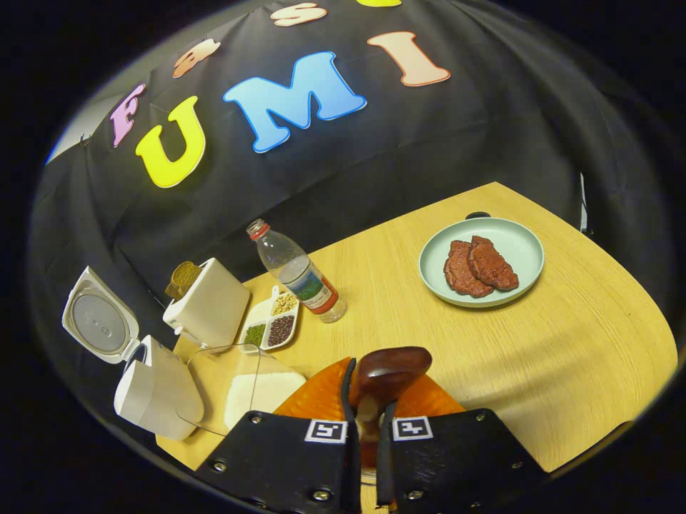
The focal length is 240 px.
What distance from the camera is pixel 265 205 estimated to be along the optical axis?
65.1 cm

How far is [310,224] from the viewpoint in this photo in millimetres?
687

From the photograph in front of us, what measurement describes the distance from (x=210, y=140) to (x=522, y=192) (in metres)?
1.014

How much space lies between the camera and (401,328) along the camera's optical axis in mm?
309

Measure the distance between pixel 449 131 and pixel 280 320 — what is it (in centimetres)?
70.4

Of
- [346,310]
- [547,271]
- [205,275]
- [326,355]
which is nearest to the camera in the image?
[547,271]

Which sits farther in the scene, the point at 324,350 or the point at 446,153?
the point at 446,153

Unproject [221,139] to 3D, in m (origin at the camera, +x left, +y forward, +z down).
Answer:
(0.377, 0.538, -0.399)

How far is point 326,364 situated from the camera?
319 mm

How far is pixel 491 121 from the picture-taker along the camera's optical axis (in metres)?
0.468

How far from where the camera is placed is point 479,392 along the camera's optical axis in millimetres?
176

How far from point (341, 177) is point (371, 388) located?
61.6 cm

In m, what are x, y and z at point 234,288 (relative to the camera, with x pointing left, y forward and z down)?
(0.299, 0.573, 0.095)

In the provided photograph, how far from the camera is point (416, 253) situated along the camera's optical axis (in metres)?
0.426

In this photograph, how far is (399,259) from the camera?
0.435 m

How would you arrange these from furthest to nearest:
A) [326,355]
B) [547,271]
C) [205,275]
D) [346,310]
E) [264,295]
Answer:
[264,295], [205,275], [346,310], [326,355], [547,271]

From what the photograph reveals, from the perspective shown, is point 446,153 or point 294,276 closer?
point 294,276

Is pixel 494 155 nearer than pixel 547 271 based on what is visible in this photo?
No

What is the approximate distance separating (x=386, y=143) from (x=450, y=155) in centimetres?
19.2

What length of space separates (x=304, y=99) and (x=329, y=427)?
713 millimetres

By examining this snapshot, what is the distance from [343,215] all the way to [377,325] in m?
0.428

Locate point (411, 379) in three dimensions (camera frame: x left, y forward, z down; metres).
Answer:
(-0.025, 0.075, 0.054)

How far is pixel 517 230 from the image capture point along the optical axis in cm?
29.0
